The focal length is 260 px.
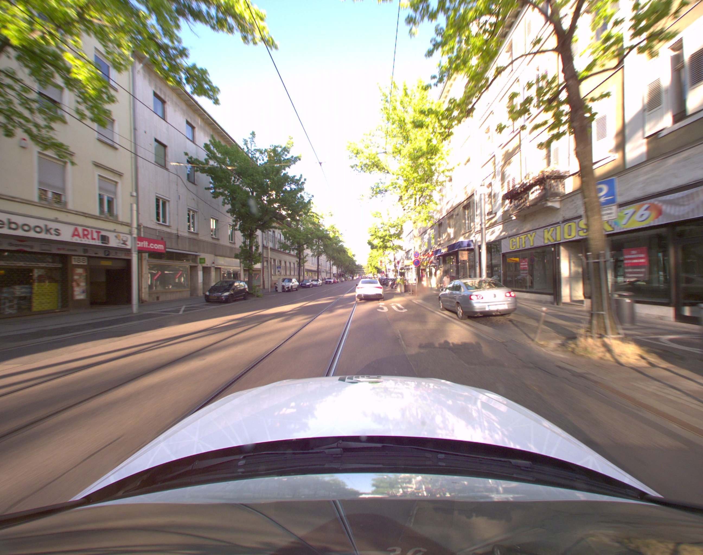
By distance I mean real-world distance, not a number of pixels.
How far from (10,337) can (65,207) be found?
7.79 m

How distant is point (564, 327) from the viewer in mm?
7001

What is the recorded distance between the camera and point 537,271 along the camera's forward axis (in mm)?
16002

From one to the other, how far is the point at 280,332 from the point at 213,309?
9772mm

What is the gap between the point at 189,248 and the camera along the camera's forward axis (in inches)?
857

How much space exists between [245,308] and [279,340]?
31.9ft

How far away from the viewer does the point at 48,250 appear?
1197cm

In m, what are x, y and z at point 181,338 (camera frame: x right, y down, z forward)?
(-4.93, 1.73, 7.39)

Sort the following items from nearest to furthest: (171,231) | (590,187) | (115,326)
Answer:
(590,187) < (115,326) < (171,231)

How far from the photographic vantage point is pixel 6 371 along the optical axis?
5010 mm

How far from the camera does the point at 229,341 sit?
6.91 meters

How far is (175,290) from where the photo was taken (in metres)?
20.3

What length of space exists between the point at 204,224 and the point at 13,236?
14.7 m

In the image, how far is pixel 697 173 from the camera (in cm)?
653

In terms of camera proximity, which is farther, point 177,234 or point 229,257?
point 229,257

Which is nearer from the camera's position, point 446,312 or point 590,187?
point 590,187

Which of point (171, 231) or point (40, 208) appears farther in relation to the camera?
point (171, 231)

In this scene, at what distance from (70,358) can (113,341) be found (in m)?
1.71

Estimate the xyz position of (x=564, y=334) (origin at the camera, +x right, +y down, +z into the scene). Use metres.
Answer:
(4.98, 1.39, 6.29)

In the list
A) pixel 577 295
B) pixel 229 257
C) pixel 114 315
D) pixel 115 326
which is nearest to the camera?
pixel 115 326

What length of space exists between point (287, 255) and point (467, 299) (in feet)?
143

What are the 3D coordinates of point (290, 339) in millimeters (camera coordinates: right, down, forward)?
(-1703, 1615, 6743)

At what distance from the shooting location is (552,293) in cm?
1182
